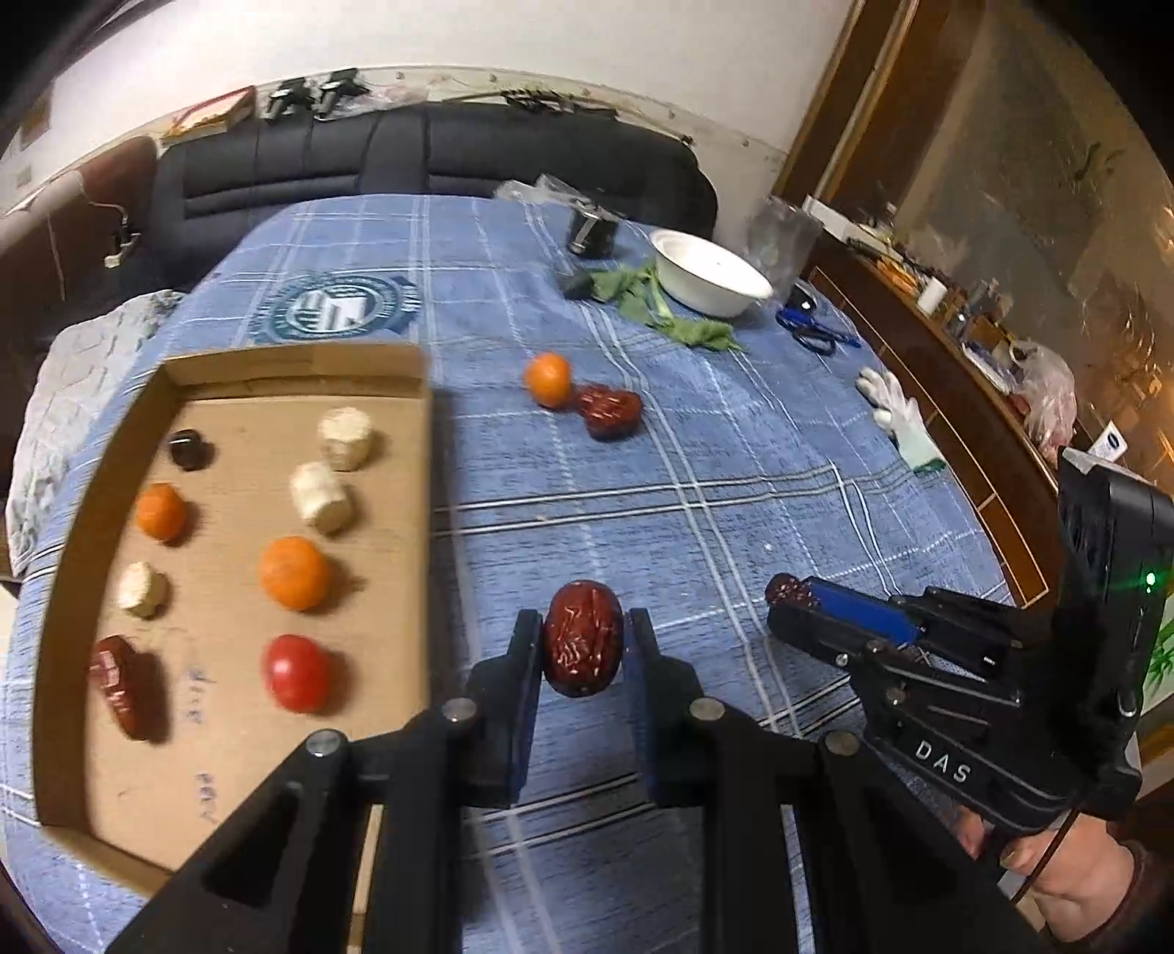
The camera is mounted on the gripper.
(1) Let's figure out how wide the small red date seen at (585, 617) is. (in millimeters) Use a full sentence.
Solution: To grasp the small red date seen at (585, 617), the gripper must open about 20 mm.
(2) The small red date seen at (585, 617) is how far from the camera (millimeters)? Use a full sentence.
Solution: Looking through the camera, the small red date seen at (585, 617) is about 111 mm away.
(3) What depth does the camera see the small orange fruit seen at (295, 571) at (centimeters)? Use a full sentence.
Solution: Along the camera's viewing axis, the small orange fruit seen at (295, 571) is 15.9 cm out.
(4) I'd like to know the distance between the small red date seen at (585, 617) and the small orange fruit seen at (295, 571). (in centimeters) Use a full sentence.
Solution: The straight-line distance between the small red date seen at (585, 617) and the small orange fruit seen at (295, 571) is 12.8 cm.
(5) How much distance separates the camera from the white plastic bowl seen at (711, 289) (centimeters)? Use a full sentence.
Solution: The z-distance from the camera to the white plastic bowl seen at (711, 289) is 40.0 cm.
